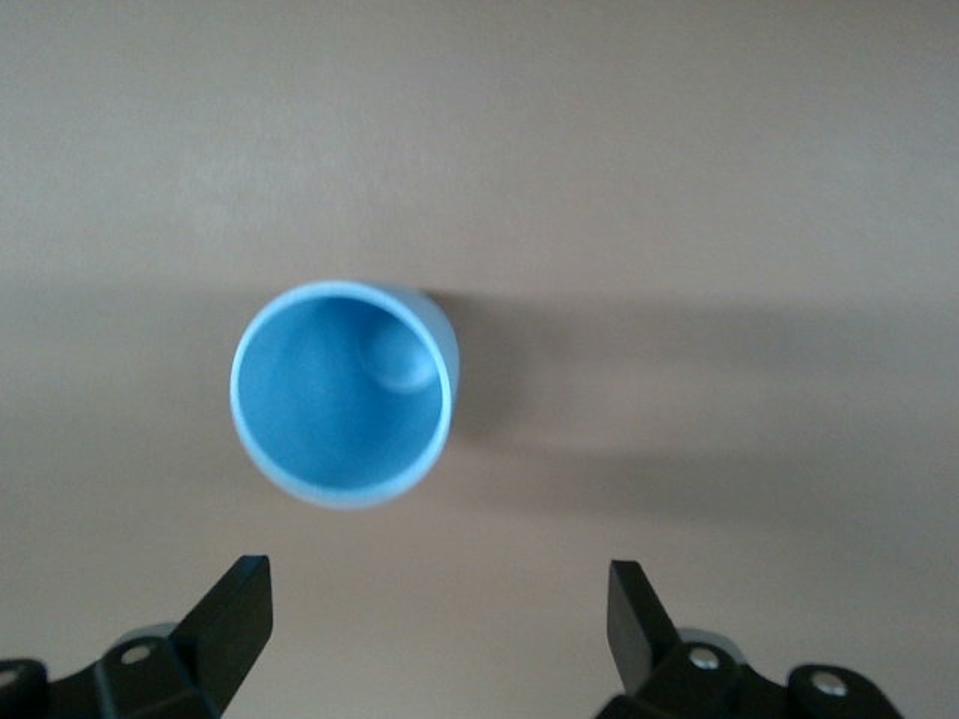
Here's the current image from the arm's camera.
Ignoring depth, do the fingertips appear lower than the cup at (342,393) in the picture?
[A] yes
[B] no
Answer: A
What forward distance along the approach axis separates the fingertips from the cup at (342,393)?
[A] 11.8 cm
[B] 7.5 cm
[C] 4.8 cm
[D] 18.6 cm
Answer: A
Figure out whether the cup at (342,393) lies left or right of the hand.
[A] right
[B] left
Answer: B
